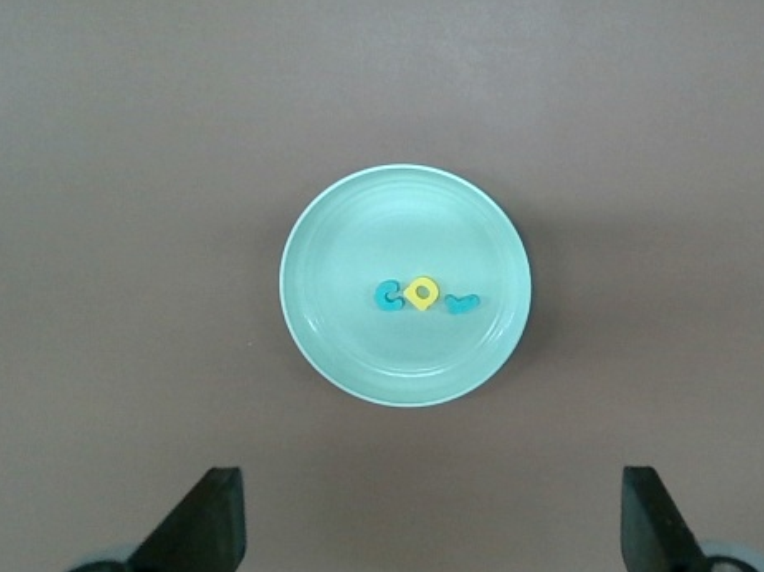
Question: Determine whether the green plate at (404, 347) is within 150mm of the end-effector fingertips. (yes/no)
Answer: No

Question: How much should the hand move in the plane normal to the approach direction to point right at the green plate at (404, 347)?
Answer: 49mm left, then 61mm down

